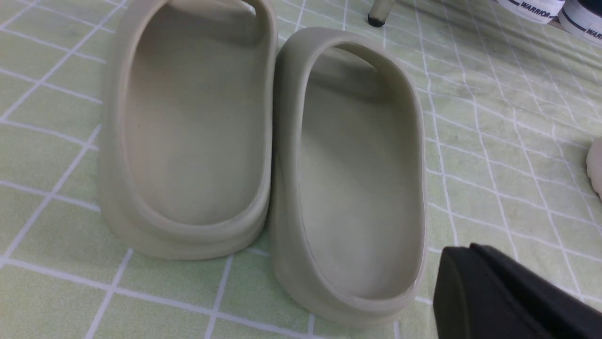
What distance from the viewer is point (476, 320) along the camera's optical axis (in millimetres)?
85

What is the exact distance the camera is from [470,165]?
35.7cm

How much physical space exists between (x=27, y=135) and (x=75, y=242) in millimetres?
76

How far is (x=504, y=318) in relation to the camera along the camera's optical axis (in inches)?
3.37

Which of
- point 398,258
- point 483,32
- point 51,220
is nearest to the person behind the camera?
point 51,220

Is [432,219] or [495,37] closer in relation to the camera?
[432,219]

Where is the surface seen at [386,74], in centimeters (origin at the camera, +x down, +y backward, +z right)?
(-6.6, -27.9, 5.4)

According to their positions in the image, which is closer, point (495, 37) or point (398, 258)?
point (398, 258)

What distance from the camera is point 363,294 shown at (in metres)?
0.212

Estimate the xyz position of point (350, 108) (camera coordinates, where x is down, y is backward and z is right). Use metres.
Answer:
(-0.051, -0.325, 0.036)

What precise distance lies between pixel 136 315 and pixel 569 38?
788 millimetres

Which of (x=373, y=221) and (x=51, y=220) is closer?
(x=51, y=220)

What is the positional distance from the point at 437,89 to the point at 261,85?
23.0cm

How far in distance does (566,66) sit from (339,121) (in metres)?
0.471

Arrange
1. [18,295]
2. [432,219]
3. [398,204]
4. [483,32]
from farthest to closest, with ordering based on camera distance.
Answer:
[483,32], [432,219], [398,204], [18,295]

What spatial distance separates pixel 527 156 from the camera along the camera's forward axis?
0.399 m

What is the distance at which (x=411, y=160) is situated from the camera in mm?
271

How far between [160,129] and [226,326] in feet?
0.388

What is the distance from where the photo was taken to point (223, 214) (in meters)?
0.212

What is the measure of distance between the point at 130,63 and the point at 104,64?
7.7 centimetres

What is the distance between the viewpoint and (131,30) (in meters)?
0.242

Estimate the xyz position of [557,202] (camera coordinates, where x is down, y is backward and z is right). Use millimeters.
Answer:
(24, -362, 215)

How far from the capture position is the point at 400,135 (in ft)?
0.937
